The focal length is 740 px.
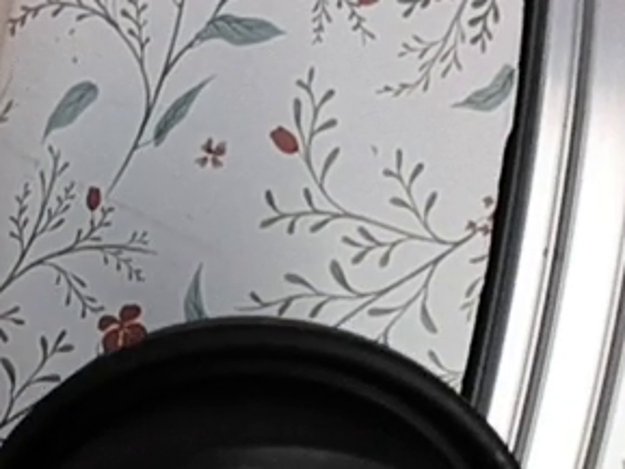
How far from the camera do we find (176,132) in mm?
255

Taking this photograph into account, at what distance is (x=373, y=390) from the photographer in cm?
9.5

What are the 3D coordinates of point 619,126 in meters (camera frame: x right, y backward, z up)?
(0.114, -0.257, 0.041)

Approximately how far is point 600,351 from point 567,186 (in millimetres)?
60

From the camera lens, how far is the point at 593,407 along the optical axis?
25.2 cm

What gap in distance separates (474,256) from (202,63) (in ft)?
0.384

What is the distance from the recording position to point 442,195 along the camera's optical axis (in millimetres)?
255

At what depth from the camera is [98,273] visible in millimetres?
251

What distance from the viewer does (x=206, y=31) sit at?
0.845ft

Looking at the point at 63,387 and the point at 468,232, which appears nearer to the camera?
the point at 63,387

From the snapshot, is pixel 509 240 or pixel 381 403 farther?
pixel 509 240

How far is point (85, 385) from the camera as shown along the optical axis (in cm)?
9.4

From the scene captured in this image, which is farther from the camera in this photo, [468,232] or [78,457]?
[468,232]

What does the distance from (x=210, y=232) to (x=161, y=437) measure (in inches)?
6.85

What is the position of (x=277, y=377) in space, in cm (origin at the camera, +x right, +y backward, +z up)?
(-0.4, -9.5, -1.9)

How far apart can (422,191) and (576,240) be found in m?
0.059

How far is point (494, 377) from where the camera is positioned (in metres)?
0.251

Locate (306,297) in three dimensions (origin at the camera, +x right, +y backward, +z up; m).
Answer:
(-0.002, -0.252, -0.021)

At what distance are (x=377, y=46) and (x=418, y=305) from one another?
3.65 inches

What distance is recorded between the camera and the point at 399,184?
25.5 centimetres

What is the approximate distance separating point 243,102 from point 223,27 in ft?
0.097
